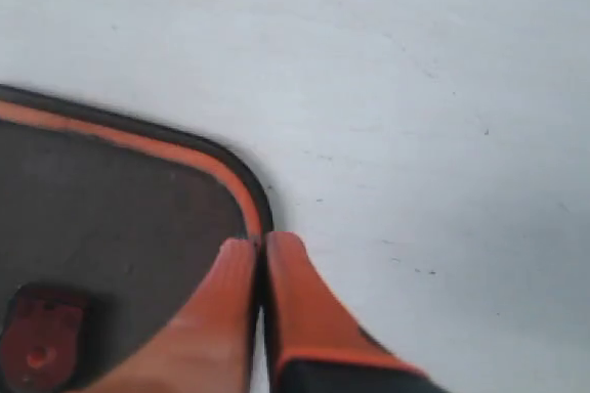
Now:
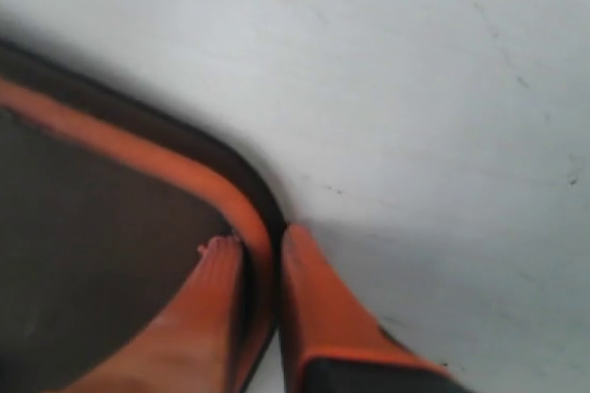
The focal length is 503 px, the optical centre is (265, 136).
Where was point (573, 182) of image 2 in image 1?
[486, 133]
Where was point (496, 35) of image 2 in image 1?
[405, 50]
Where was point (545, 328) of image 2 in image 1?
[501, 239]
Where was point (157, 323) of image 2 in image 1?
on the gripper
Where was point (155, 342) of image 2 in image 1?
on the gripper
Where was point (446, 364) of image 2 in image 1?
[433, 272]
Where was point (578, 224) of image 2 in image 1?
[500, 161]
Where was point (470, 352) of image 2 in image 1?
[449, 261]
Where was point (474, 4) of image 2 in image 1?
[386, 36]
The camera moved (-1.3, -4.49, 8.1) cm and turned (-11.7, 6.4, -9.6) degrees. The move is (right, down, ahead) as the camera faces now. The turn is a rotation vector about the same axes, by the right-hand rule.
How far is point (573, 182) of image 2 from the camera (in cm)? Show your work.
Same point in image 1: (486, 133)
Lens distortion: small
Without the rotation = (486, 133) rotated by (11.7, -6.4, 9.6) degrees = (431, 63)
Parallax in x = 431 - 573 = -142 px
Pixels from centre = 431 - 265 = 166 px
Depth = (focal length * move right - pixels from centre * move ahead) / parallax = (503 * (-1.3) - 166 * 8.1) / (-142) = (-653.9 - 1344.6) / (-142) = -1998.5 / (-142) = 14.1 cm
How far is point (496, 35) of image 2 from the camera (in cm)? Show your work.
Same point in image 1: (405, 50)
Lens distortion: small
Without the rotation = (405, 50) rotated by (11.7, -6.4, 9.6) degrees = (373, -36)
Parallax in x = 373 - 496 = -123 px
Pixels from centre = 373 - 265 = 108 px
Depth = (focal length * move right - pixels from centre * move ahead) / parallax = (503 * (-1.3) - 108 * 8.1) / (-123) = (-653.9 - 874.8) / (-123) = -1528.7 / (-123) = 12.4 cm
